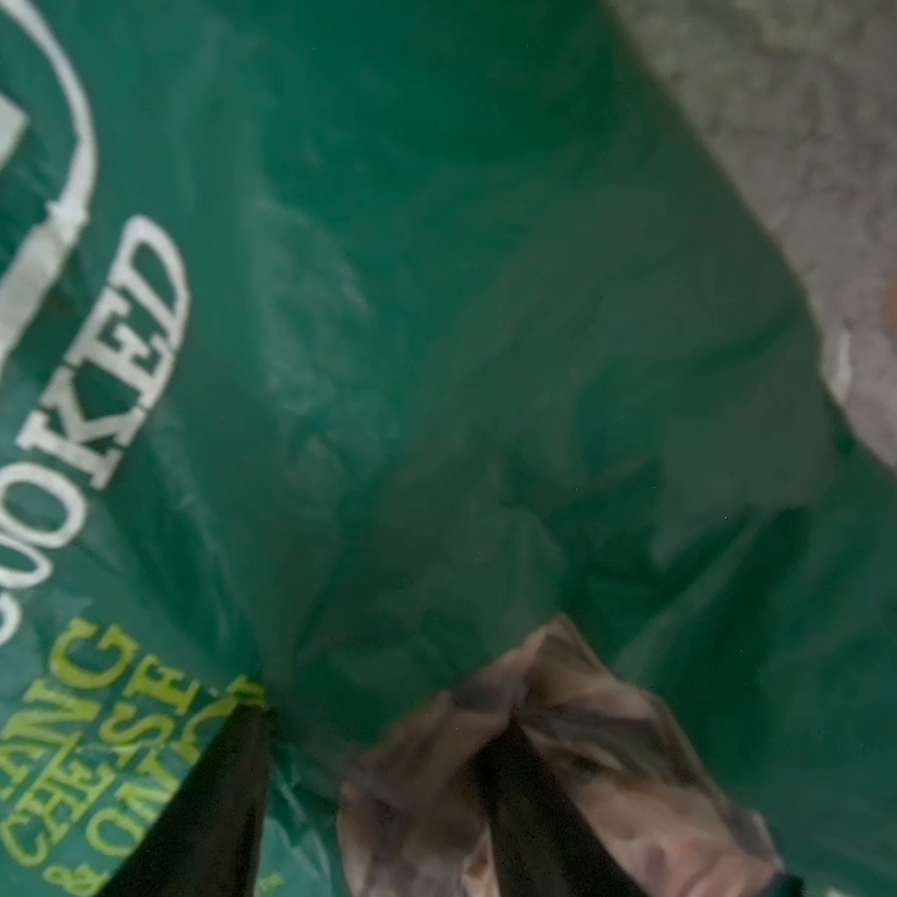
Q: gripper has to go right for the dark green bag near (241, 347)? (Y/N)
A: N
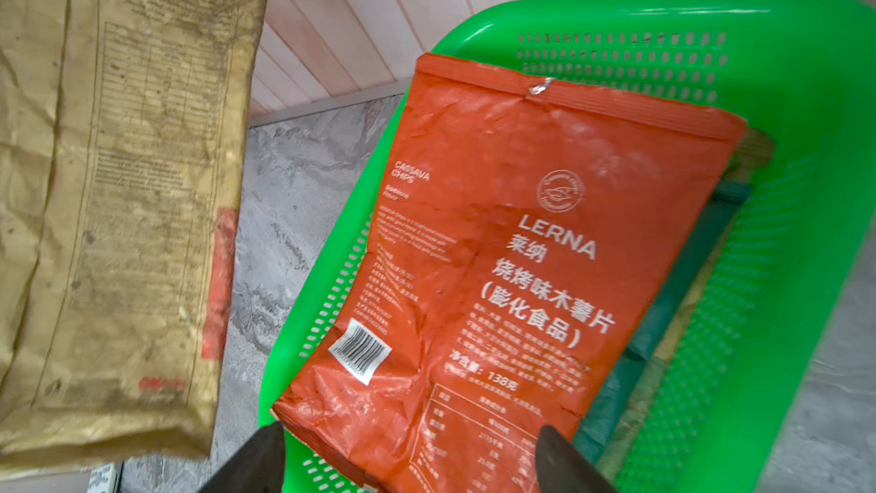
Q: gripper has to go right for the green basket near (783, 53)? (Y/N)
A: Y
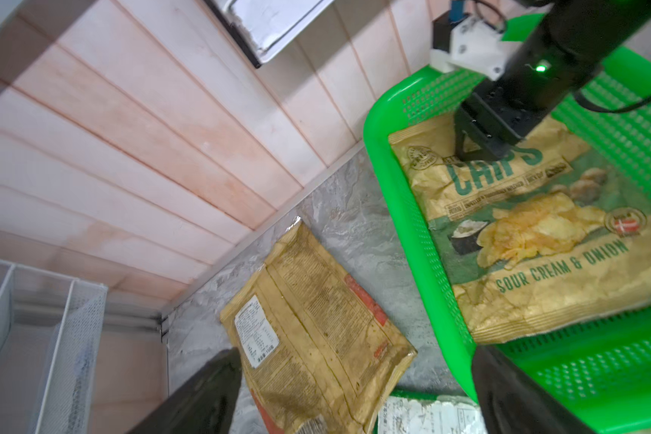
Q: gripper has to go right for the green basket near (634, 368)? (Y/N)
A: Y
